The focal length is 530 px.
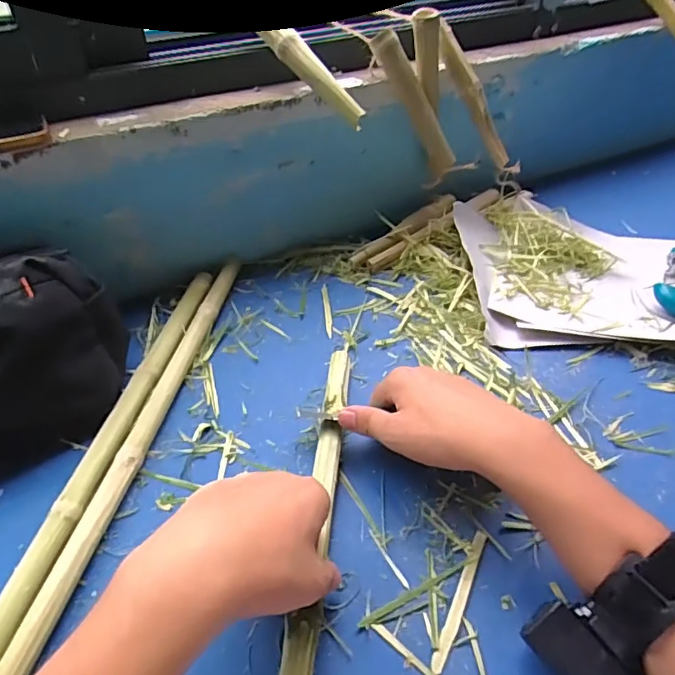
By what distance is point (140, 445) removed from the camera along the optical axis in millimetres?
439

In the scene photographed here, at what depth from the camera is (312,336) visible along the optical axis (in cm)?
55.9

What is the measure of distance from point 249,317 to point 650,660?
1.445 ft

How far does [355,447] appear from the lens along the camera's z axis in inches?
17.73

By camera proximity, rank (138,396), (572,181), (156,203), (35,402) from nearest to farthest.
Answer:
(35,402) → (138,396) → (156,203) → (572,181)

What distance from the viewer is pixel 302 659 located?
12.57 inches

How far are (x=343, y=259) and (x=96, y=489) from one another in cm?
37.4

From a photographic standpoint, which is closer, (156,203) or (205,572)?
(205,572)

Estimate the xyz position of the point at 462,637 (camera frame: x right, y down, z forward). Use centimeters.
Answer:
(8.1, 19.4, 34.5)

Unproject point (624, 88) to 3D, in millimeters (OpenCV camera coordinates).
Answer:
(416, -360, 769)

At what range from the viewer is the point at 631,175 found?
85.1 centimetres

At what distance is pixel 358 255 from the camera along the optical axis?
2.109 feet

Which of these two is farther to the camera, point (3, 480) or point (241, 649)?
point (3, 480)

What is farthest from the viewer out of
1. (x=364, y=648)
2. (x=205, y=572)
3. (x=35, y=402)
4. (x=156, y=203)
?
(x=156, y=203)

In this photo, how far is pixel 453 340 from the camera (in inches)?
21.55

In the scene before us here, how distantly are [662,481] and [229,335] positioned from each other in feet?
1.356

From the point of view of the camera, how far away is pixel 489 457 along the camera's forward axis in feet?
1.122

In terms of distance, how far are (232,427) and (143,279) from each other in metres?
0.207

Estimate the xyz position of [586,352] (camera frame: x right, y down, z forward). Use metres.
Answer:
(0.251, 0.015, 0.536)

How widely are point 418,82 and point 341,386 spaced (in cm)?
35.8

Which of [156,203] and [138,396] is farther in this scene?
[156,203]

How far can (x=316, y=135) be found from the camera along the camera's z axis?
600mm

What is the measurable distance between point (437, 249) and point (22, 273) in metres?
0.436
